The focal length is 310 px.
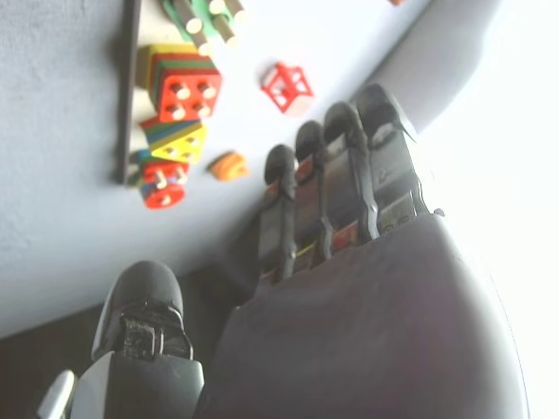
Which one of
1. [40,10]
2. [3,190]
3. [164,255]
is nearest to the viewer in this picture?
[40,10]

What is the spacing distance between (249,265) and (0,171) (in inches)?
24.35

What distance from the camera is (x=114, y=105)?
23.4 centimetres

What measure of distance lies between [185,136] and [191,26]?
0.10 m

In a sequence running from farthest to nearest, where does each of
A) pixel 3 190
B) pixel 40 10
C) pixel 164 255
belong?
1. pixel 164 255
2. pixel 3 190
3. pixel 40 10

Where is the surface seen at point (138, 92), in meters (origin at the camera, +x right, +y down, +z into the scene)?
(-0.096, -0.080, 0.215)

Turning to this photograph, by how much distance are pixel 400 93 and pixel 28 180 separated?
461 mm

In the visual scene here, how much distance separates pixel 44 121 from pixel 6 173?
64mm

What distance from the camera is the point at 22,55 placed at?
0.573ft

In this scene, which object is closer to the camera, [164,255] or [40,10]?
[40,10]

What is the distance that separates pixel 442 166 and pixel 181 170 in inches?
17.60

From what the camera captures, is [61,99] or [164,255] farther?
[164,255]

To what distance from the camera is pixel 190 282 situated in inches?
32.20

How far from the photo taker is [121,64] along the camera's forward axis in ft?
0.67

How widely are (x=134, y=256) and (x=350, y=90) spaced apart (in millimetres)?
447

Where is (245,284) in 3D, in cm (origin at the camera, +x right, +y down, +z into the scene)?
(-9.2, 20.4, 83.1)

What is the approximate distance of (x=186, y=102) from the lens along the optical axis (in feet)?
0.66

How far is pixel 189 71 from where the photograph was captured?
184 millimetres

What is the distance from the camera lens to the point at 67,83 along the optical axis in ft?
0.66

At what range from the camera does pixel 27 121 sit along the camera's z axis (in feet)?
0.70

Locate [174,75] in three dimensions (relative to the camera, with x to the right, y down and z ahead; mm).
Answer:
(-60, -77, 180)

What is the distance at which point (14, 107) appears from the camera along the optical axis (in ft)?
0.66

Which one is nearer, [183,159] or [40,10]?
[40,10]
